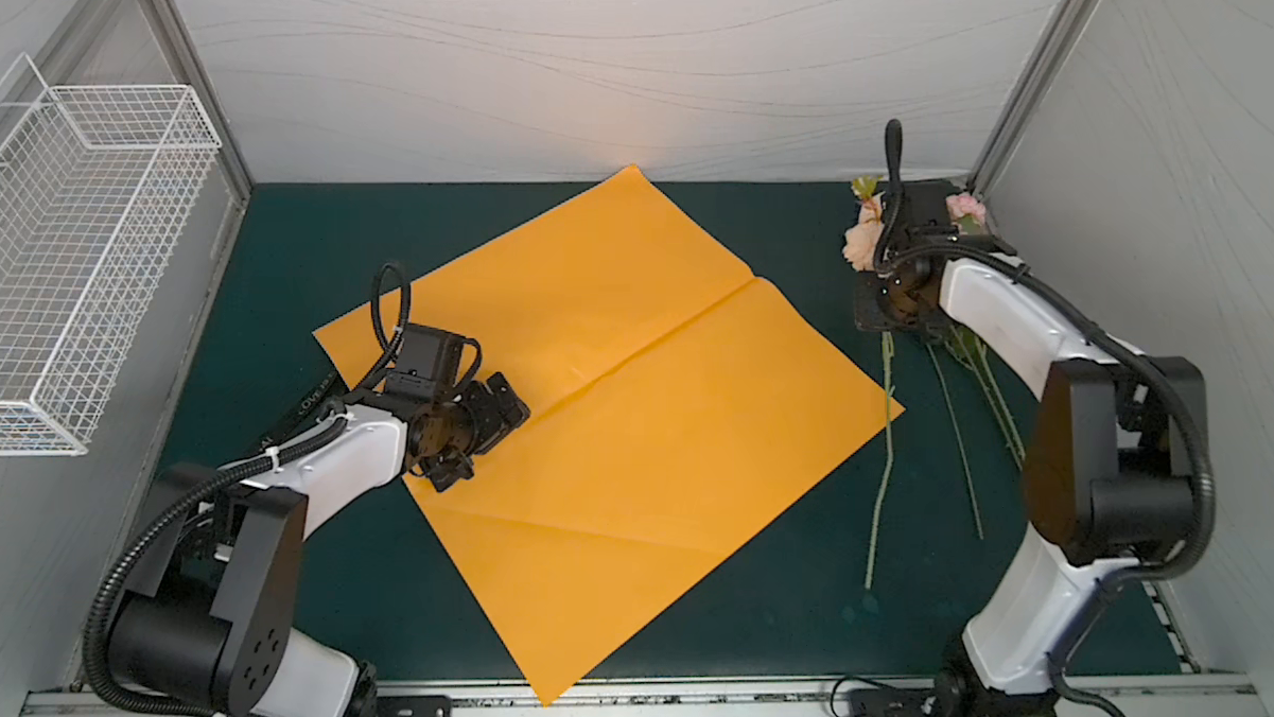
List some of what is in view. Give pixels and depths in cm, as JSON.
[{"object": "white wire basket", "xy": [7, 301], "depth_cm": 70.0}]
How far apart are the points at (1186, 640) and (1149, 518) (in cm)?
53.8
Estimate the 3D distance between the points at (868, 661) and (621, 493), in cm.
31.3
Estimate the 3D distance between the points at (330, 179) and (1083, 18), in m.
1.109
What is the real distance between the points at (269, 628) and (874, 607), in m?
0.646
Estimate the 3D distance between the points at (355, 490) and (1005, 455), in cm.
77.7
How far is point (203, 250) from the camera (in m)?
1.182
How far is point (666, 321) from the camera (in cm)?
107.9
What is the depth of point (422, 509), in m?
0.891
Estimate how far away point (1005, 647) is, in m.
0.627
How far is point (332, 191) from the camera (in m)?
1.235
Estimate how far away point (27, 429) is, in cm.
56.6
